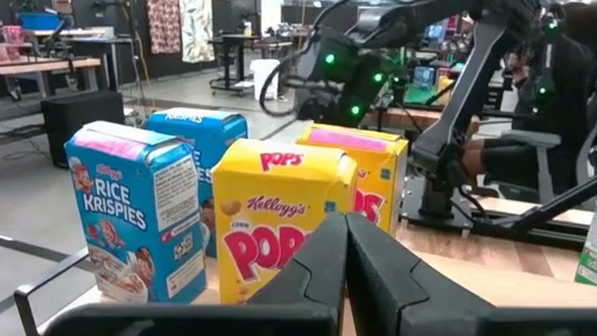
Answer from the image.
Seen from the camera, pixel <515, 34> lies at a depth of 58.9 centimetres.
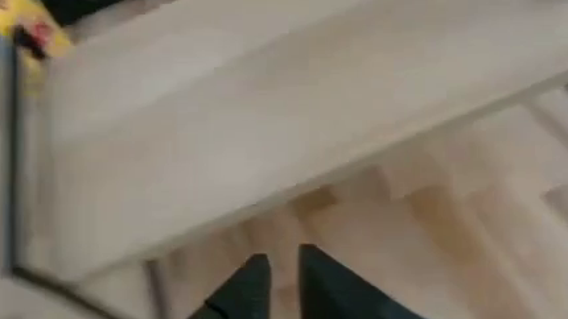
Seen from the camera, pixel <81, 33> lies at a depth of 59.7 centimetres.
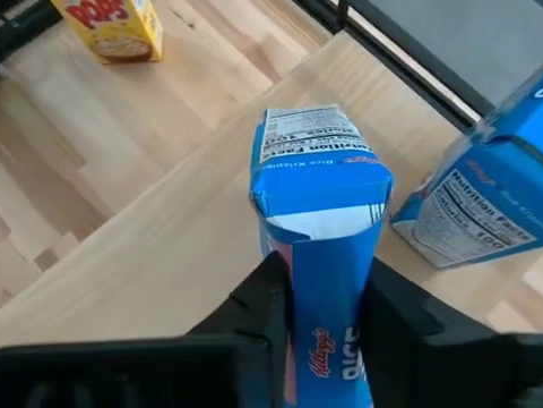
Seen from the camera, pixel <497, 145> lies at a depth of 10.7 centimetres.
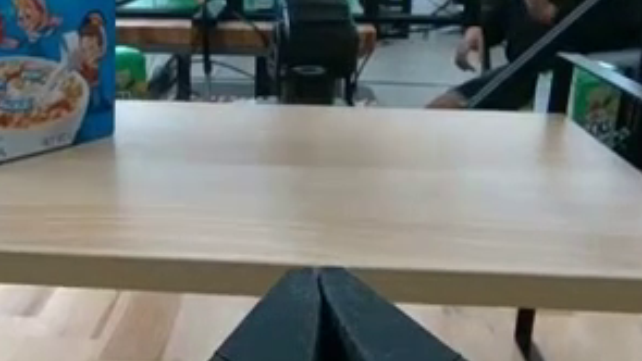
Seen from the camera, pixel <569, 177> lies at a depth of 31.0 centimetres.
